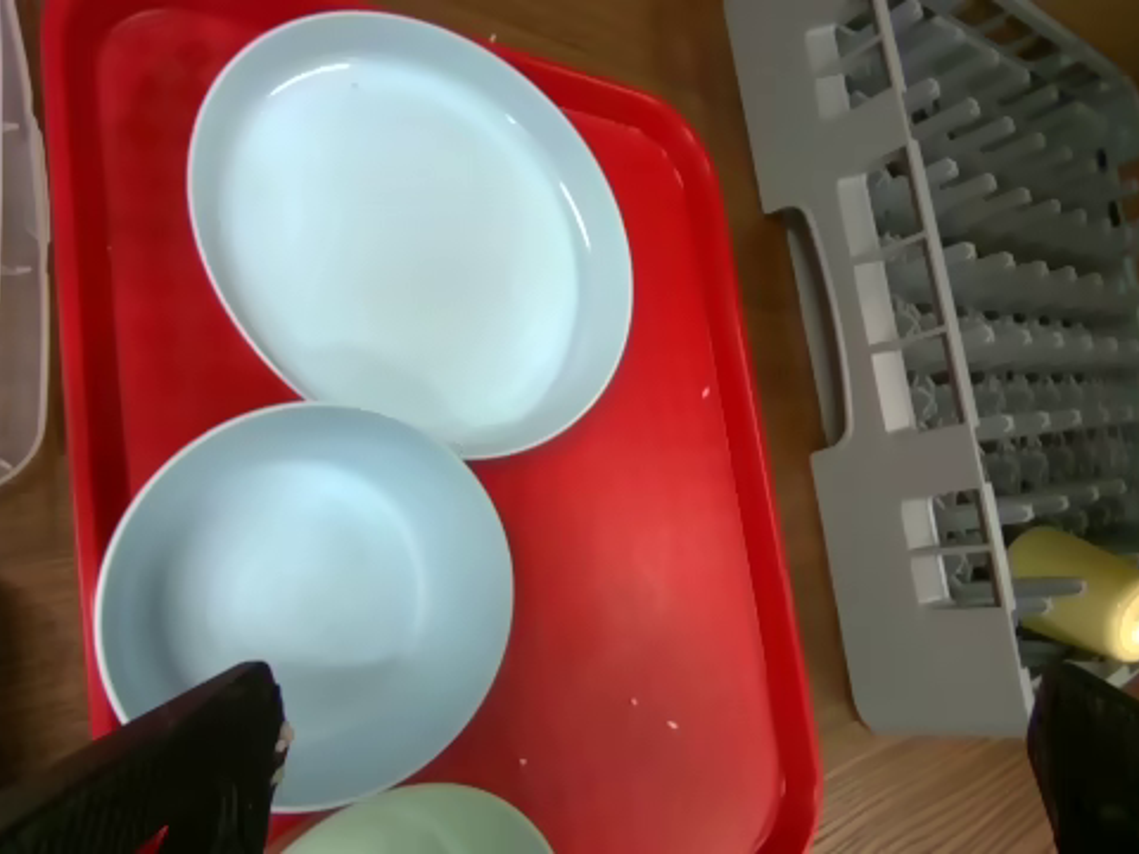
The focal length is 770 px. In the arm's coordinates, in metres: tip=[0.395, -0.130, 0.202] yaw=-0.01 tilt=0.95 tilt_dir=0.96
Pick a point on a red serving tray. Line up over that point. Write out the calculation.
Red serving tray: pixel (639, 736)
Going straight down, the gripper lands at: (261, 664)
Offset right in the image: about 0.161 m
Offset up in the image: about -0.030 m
Image right, in the arm's axes = (cos(yaw), sin(yaw)) = (cos(-0.01), sin(-0.01)) = (1.000, -0.010)
Image up, in the arm's axes = (-sin(yaw), cos(yaw)) = (0.010, 1.000)
Move = offset right * image right + offset up * image up = 0.161 * (1.000, -0.010) + (-0.030) * (0.010, 1.000) = (0.161, -0.032) m
Target = tip + move = (0.395, -0.130) + (0.161, -0.032) = (0.556, -0.162) m
Length of the move = sqrt(0.161^2 + (-0.032)^2) = 0.164 m
Already lined up (within 0.02 m)? 0.164 >= 0.02, so no
